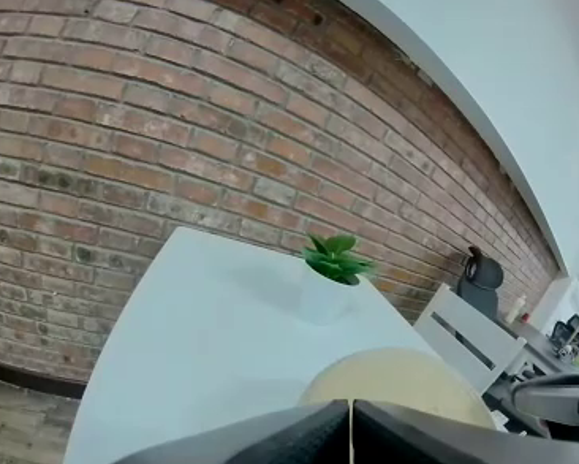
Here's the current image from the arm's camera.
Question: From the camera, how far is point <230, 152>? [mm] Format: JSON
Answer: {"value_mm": 615}

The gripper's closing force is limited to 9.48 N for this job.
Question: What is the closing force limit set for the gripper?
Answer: The closing force limit is 9.48 N.

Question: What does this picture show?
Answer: A wrist or gripper camera looks across a white table holding a small green potted plant and a round pale yellow object, with a brick wall and some chairs beyond.

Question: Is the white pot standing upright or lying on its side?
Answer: The white pot is standing upright.

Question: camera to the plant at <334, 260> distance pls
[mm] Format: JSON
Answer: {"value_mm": 388}

